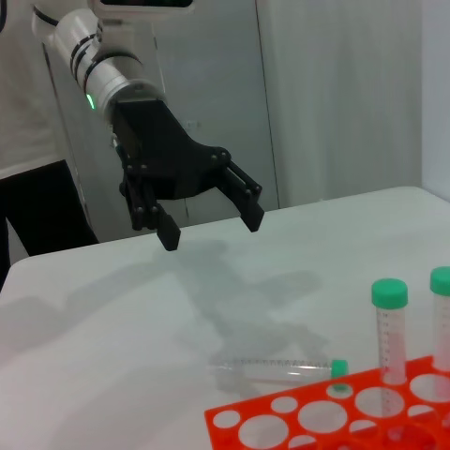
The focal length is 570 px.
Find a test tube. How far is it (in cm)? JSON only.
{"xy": [390, 291], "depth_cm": 34.7}
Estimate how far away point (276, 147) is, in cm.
187.2
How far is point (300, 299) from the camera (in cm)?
64.1
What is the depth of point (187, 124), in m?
1.824
